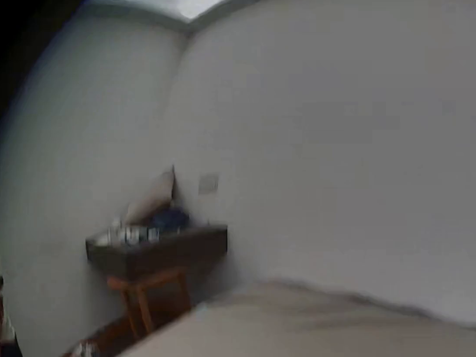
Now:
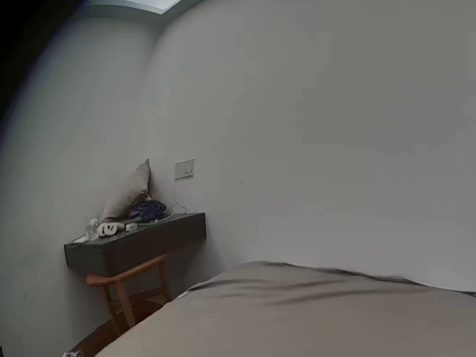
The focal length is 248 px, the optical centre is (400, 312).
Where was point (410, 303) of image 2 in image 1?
[420, 336]
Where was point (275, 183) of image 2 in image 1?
[297, 203]
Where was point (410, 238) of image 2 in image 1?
[426, 268]
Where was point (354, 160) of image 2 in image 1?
[376, 187]
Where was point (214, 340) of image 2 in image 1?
out of view
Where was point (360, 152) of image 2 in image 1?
[381, 179]
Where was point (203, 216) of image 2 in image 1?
[225, 229]
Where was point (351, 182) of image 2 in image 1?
[371, 209]
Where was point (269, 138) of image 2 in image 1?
[292, 157]
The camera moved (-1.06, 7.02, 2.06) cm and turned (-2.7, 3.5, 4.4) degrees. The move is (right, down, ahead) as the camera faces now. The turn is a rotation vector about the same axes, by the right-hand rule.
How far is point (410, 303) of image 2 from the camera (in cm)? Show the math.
In image 1: (420, 336)
Lens distortion: small
Without the rotation = (420, 336) rotated by (2.7, -3.5, -4.4) degrees = (406, 323)
Disparity in y = 323 − 303 = 20 px
Pixels from centre = 323 − 312 = 11 px
Depth = (focal length × move down − pixels from centre × move ahead) ÷ disparity = (248 × 7.02 − 11 × 2.06) ÷ 20 = (1740.96 − 22.66) ÷ 20 = 1718.3 ÷ 20 = 85.9 cm
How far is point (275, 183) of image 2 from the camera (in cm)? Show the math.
In image 1: (297, 203)
Lens distortion: too large to triangulate
Estimated depth ≈ 89.7 cm
